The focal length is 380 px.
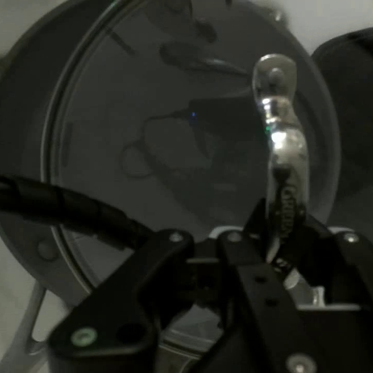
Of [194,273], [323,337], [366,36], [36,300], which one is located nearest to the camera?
[323,337]

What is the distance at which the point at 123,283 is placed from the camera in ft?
0.342

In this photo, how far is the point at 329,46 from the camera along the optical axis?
26.8 centimetres

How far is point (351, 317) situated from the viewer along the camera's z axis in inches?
3.53

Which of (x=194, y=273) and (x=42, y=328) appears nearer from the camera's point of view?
(x=194, y=273)

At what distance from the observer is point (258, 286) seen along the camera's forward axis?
0.092 m

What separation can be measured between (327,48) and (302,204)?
17.3cm

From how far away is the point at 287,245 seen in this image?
0.148m

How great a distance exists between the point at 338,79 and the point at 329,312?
0.227 m

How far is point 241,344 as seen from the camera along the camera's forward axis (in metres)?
0.083

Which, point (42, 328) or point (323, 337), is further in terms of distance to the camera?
point (42, 328)

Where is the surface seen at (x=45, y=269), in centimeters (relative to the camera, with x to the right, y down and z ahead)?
(-9.4, 5.6, 26.0)

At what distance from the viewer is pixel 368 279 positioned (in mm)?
94

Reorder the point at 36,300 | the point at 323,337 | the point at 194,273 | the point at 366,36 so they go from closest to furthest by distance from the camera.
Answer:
the point at 323,337 < the point at 194,273 < the point at 366,36 < the point at 36,300

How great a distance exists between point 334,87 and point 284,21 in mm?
60

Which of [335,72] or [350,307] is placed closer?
[350,307]

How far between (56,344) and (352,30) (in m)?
0.280

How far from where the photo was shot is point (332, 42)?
10.58 inches

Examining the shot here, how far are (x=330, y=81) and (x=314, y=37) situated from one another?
0.033 metres

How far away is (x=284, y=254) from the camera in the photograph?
14.8 centimetres

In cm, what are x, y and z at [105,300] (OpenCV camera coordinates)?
(-2.0, 2.9, 9.7)

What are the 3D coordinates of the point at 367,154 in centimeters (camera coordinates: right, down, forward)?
(13.9, -2.5, 28.5)

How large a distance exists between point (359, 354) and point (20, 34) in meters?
0.275
